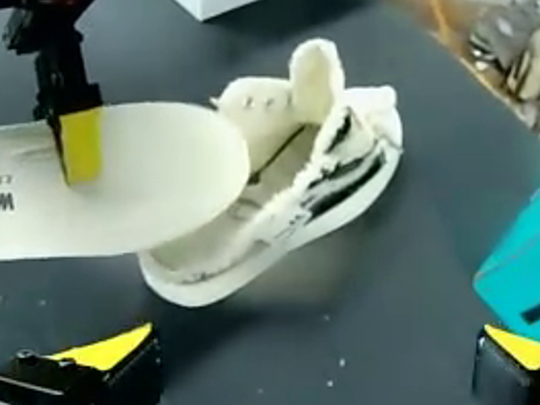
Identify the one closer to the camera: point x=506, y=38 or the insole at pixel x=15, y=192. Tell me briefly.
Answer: Going with the insole at pixel x=15, y=192.
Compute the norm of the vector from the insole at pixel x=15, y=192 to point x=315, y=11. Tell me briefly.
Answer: Estimated: 0.449 meters.
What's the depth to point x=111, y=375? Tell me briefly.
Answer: I'd say 0.081 meters.
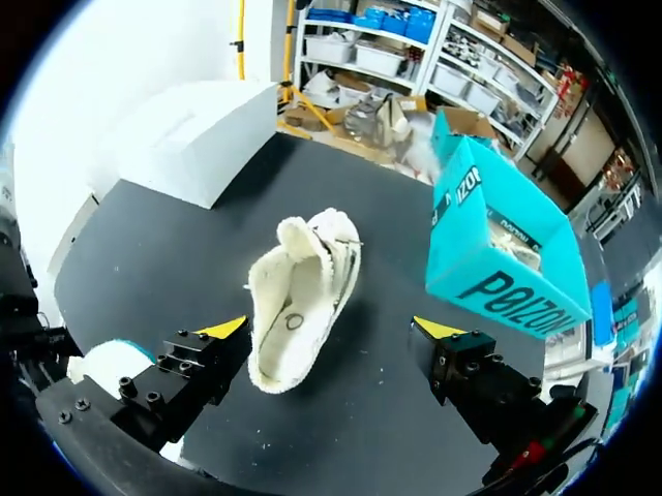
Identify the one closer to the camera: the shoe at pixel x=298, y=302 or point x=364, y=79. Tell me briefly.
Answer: Going with the shoe at pixel x=298, y=302.
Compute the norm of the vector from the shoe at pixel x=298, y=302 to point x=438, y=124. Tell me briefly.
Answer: Estimated: 1.697 meters.
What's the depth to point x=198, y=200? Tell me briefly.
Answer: I'd say 0.339 meters.
